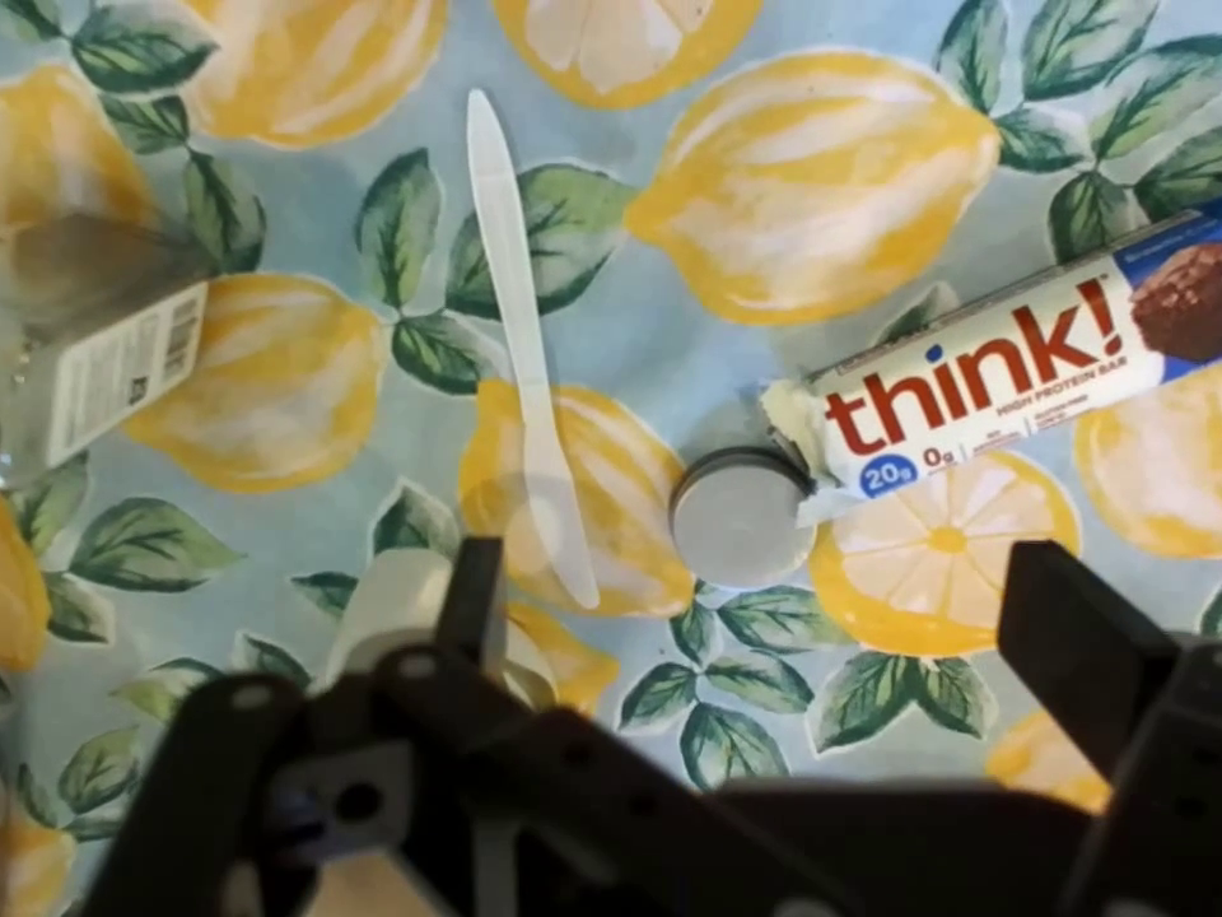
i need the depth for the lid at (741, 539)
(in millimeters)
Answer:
approximately 280 mm
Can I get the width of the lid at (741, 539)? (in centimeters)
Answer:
approximately 3.7 cm
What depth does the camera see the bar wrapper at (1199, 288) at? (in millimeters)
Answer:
approximately 225 mm
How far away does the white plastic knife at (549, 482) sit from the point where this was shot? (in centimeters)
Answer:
approximately 28.5 cm
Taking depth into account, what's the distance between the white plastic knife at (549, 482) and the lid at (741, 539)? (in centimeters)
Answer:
approximately 6.0 cm
